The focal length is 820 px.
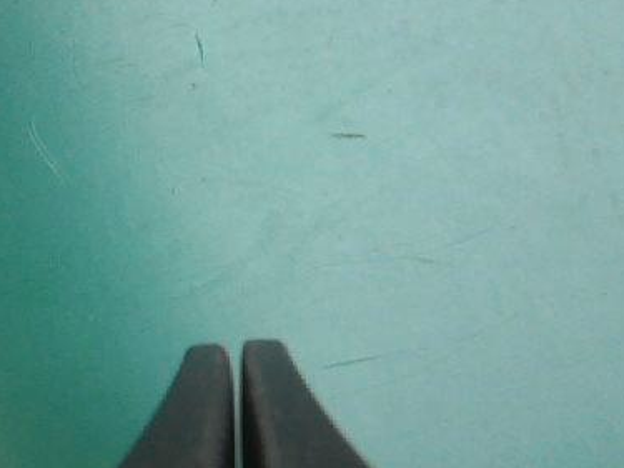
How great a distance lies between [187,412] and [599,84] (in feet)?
0.622

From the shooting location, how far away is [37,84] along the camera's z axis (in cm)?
23.0

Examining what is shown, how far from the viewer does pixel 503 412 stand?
221 mm

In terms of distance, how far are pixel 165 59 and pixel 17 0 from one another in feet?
0.159

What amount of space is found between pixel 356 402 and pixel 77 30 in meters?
0.132

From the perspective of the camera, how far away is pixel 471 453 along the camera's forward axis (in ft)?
0.713

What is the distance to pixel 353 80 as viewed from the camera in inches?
9.43

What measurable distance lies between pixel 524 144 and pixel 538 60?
2.6cm

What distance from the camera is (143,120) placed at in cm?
23.1

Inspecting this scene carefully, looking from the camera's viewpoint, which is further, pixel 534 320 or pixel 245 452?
pixel 534 320

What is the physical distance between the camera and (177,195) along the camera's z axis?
22.7 centimetres

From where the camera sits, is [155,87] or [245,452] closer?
[245,452]

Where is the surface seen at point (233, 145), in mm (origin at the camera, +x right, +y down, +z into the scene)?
(-22, -25, 232)

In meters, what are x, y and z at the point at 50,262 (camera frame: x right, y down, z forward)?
(-0.071, 0.008, 0.219)

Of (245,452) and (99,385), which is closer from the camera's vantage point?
(245,452)

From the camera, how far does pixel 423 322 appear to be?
0.224 m

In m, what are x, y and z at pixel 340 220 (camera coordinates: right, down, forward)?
(0.008, -0.004, 0.229)

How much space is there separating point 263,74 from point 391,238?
60 mm

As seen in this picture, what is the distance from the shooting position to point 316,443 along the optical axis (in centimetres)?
8.9

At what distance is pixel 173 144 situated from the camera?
23.0 cm

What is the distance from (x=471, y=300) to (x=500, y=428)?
1.30 inches
